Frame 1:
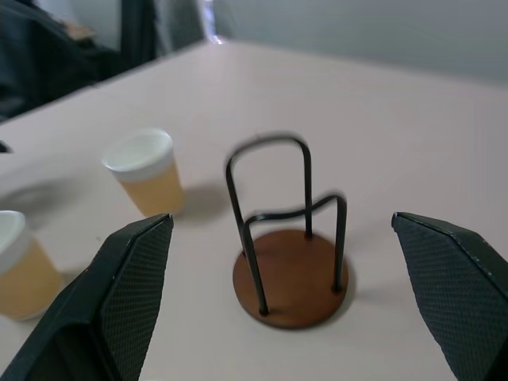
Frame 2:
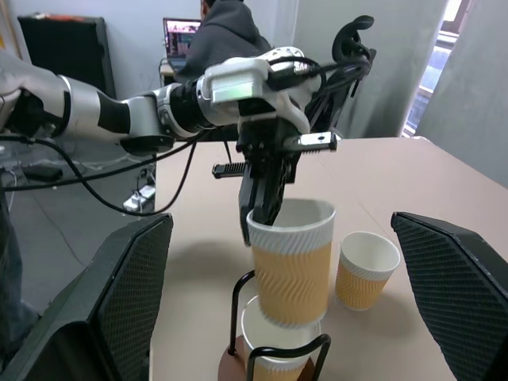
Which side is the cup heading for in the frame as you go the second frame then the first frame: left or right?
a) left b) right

a

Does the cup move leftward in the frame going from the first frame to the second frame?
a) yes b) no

b

